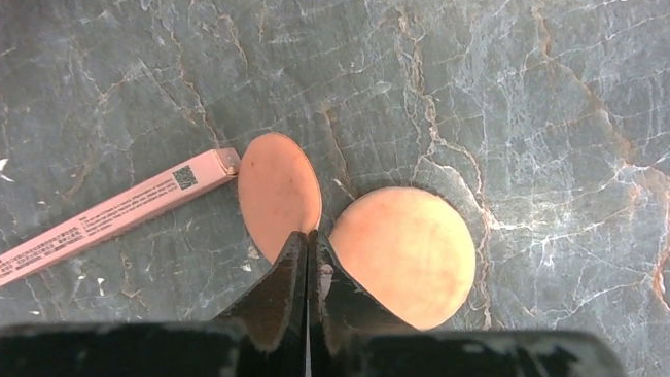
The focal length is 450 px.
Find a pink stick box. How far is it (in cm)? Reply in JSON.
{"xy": [209, 169], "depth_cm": 17.0}
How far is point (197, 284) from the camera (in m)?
0.203
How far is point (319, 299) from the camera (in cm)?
8.9
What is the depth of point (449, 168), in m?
0.174
